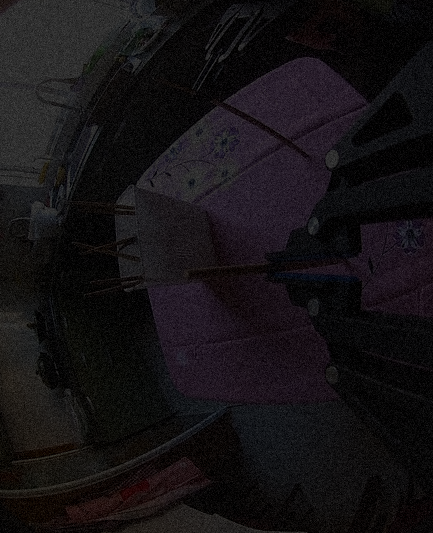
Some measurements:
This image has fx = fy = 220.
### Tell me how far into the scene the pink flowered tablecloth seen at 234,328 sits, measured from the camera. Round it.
0.36 meters

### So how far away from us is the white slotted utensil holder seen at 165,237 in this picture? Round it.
0.30 meters

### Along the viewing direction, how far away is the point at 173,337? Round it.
0.46 meters

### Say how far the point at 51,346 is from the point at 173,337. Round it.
1.84 meters

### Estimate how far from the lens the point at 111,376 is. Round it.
1.39 meters

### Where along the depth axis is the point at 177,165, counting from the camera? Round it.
0.46 meters

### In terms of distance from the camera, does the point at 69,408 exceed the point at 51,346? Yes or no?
No

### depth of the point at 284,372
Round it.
0.30 meters

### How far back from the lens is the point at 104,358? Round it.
1.44 meters

